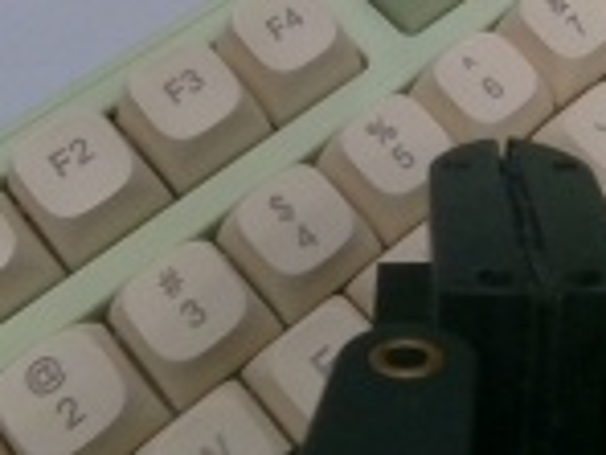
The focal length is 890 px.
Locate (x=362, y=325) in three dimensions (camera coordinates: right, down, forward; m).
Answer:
(0.008, 0.013, 0.123)

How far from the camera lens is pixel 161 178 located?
139 millimetres

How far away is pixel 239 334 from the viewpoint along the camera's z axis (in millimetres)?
123

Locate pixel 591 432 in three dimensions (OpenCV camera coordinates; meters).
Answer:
(0.025, 0.017, 0.074)

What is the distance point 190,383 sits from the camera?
4.79 inches

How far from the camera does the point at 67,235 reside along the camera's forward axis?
0.428ft

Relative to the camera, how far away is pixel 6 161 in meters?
0.134

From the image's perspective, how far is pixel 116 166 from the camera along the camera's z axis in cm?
13.1

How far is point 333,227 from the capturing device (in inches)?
5.01

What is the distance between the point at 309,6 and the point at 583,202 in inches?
2.83

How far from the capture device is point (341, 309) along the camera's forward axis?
12.4 cm

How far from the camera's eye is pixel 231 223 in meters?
0.128

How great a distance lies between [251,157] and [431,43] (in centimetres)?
3.7

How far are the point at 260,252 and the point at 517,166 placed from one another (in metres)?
0.047

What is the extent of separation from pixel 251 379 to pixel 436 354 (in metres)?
0.055

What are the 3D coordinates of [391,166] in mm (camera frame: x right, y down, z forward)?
(13, -9, 131)

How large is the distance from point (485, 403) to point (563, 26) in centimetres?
8.5

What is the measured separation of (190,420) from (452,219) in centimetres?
5.2
